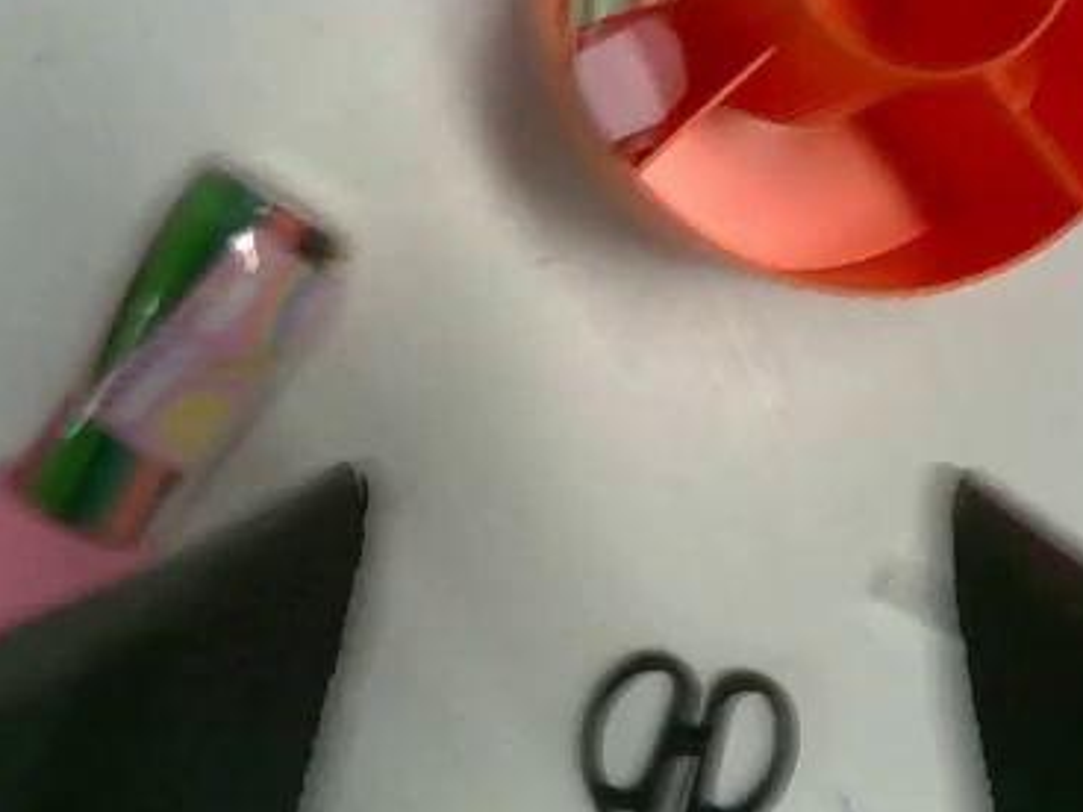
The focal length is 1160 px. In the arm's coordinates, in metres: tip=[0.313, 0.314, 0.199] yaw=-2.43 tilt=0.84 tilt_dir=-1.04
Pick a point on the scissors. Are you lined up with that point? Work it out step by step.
Scissors: pixel (684, 772)
Going straight down, the gripper lands at: (553, 375)
Gap right in the image: about 0.039 m
Gap up in the image: about -0.121 m
Image right, in the arm's axes = (cos(yaw), sin(yaw)) = (cos(-2.43), sin(-2.43)) = (-0.757, -0.653)
Image up, in the arm's axes = (-sin(yaw), cos(yaw)) = (0.653, -0.757)
Move = gap right * image right + gap up * image up = 0.039 * (-0.757, -0.653) + (-0.121) * (0.653, -0.757) = (-0.109, 0.066) m
Target = tip + move = (0.313, 0.314) + (-0.109, 0.066) = (0.204, 0.380) m
Length of the move = sqrt((-0.109)^2 + 0.066^2) = 0.127 m
Lined up (within 0.02 m)? 0.127 >= 0.02, so no
